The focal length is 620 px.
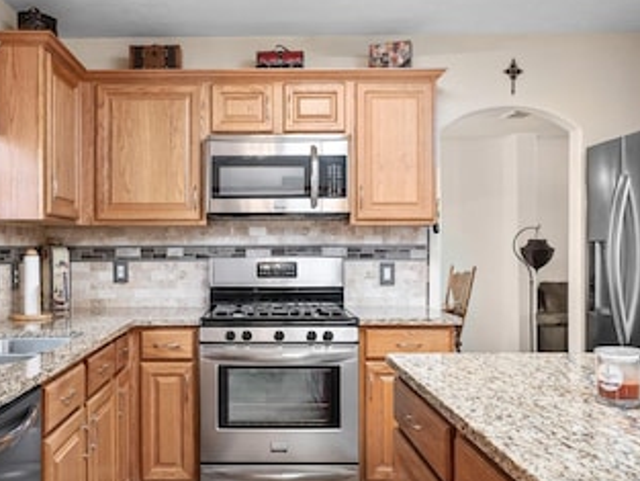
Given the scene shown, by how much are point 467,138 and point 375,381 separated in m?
4.36

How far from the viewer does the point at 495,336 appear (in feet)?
22.3

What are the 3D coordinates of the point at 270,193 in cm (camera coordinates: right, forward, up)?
(-29, 349, 26)

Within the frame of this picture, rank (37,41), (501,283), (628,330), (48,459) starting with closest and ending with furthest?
1. (48,459)
2. (37,41)
3. (628,330)
4. (501,283)

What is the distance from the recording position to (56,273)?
341 centimetres

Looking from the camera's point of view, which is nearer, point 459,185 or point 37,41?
point 37,41

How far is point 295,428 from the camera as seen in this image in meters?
3.12

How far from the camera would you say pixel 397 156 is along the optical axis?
11.8 feet

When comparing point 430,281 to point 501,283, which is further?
point 501,283

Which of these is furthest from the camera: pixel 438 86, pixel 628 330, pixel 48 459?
pixel 438 86

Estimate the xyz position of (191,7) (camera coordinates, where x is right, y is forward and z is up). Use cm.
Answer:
(-71, 341, 126)

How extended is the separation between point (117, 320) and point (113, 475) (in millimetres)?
788

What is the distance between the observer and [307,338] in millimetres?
3145

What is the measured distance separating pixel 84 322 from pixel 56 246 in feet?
2.57

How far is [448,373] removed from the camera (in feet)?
5.73

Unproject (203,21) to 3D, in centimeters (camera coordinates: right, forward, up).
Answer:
(-69, 362, 126)

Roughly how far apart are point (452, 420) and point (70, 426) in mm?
1371

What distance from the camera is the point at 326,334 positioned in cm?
315

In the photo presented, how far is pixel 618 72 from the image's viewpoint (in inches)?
161

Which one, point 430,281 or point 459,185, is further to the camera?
point 459,185

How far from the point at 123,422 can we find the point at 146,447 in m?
0.28

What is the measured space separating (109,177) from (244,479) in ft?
5.96

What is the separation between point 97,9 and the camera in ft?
11.1
